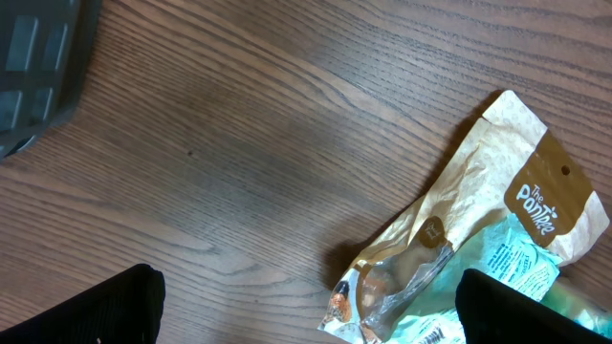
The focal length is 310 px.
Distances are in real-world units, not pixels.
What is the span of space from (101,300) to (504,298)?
9.5cm

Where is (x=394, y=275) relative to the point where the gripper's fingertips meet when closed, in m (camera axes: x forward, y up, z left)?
(0.127, -0.040, -0.064)

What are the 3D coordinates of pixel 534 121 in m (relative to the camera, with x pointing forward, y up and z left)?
(0.219, 0.036, -0.162)

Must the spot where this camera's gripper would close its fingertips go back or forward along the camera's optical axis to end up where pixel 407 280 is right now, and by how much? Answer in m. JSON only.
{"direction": "forward", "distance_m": 0.121}

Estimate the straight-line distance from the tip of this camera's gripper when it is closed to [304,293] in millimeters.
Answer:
188

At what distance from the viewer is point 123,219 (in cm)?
24.8

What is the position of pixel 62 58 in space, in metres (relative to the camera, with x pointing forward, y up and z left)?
(0.188, 0.070, 0.149)

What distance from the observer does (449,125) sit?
22.9 cm

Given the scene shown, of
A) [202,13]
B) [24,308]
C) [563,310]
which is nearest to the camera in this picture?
[202,13]

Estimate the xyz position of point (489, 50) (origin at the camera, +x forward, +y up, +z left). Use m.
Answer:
(0.215, 0.086, -0.127)

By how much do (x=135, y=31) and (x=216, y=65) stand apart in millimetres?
58

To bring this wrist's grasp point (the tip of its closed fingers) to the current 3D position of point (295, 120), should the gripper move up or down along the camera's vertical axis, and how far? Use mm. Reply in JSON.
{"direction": "up", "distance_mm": 72}

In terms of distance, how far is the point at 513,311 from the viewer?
0.071 metres

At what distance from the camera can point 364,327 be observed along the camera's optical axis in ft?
0.753

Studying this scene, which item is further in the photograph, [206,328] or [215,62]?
[206,328]

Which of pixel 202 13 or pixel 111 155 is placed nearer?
pixel 202 13

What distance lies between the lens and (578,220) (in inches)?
9.05

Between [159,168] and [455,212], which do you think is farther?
[159,168]

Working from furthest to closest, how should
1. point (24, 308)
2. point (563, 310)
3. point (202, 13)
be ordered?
point (24, 308), point (563, 310), point (202, 13)

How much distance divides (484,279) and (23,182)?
12.24 inches

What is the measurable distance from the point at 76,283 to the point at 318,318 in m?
0.213

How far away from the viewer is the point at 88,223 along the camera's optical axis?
0.817 feet

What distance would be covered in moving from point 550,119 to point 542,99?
0.017 meters

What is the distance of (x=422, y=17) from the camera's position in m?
0.209

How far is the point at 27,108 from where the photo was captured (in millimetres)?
177

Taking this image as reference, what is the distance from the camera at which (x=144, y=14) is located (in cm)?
20.6

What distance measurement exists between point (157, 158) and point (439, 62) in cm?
21.7
